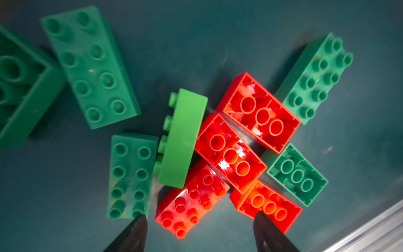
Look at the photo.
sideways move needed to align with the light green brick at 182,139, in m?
left by 0.011 m

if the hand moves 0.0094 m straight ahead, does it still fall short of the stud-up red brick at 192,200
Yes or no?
yes

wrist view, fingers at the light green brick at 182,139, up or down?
up

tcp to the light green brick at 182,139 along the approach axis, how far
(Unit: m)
0.024 m

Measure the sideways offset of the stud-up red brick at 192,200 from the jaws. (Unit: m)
left by 0.005 m

